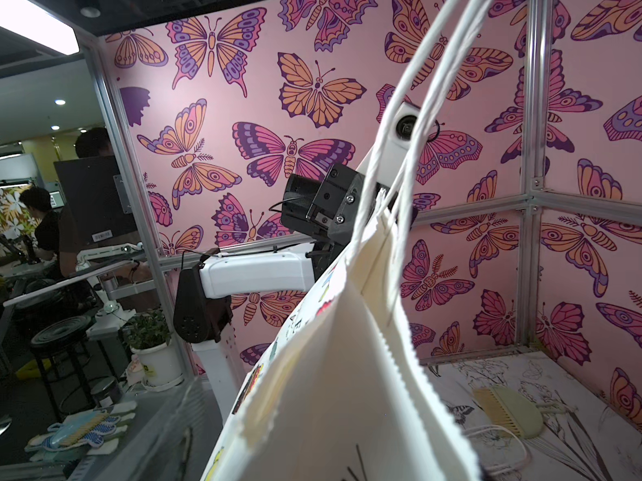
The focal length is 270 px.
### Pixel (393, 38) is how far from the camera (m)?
I'd estimate 0.661 meters.

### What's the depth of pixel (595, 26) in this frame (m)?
0.572 meters.

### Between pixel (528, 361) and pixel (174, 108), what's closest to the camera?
Pixel (174, 108) sits closer.

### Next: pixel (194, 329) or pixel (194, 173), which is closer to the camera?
Pixel (194, 329), I think.

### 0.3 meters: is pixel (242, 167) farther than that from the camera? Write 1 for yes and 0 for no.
1

